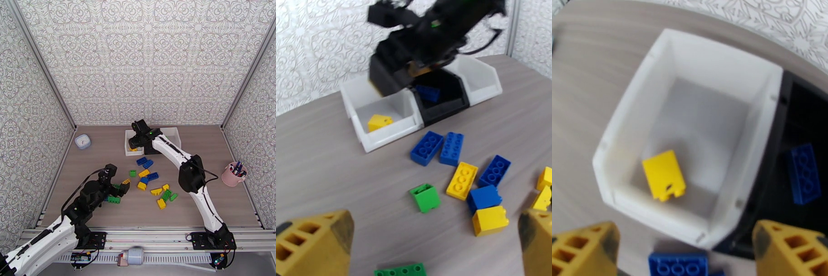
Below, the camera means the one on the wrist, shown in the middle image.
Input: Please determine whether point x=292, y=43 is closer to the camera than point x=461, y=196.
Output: no
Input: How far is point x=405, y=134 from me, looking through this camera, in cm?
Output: 35.0
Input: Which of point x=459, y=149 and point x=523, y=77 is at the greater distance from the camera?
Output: point x=523, y=77
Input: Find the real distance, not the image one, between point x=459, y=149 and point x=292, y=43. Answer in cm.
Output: 51.7
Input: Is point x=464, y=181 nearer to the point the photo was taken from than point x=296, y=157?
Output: yes
